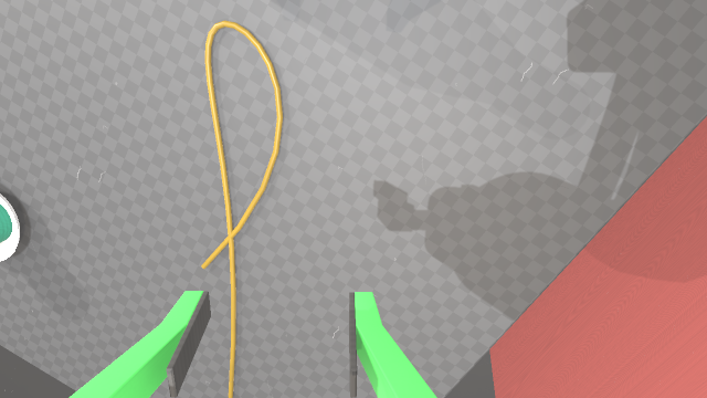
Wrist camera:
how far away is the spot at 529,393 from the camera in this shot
0.839 m.
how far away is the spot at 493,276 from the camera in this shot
0.386 m.
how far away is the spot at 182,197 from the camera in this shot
0.412 m.
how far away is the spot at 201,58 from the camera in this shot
0.368 m.
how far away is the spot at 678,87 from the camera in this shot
0.317 m.
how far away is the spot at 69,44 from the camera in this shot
0.383 m.
